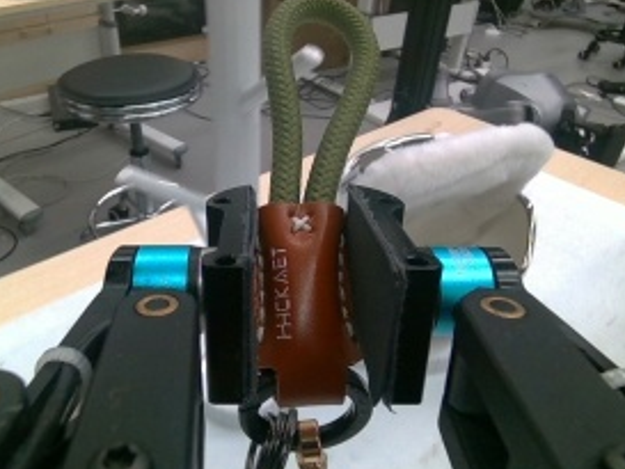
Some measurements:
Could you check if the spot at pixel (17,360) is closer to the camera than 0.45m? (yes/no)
Yes.

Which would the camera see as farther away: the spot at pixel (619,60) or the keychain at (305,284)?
The spot at pixel (619,60).

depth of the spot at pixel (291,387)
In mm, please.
About 94mm.

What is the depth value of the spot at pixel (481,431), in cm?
About 7.7cm.

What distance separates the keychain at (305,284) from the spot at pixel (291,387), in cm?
About 2.0cm.

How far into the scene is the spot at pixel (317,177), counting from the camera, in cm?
About 11.3cm.

